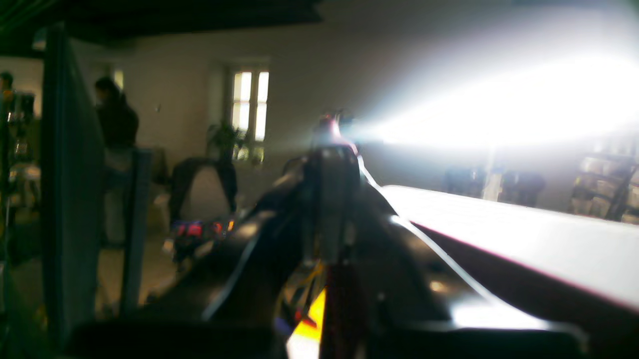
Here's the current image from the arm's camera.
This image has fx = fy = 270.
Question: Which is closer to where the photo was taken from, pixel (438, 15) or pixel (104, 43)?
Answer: pixel (438, 15)

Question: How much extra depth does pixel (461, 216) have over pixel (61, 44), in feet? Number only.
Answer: 0.9

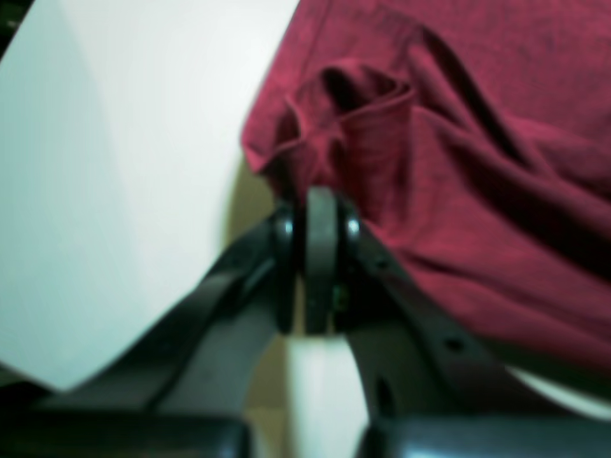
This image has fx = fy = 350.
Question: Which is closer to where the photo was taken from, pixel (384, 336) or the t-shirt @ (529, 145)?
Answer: pixel (384, 336)

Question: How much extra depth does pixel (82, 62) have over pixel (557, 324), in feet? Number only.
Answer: 0.2

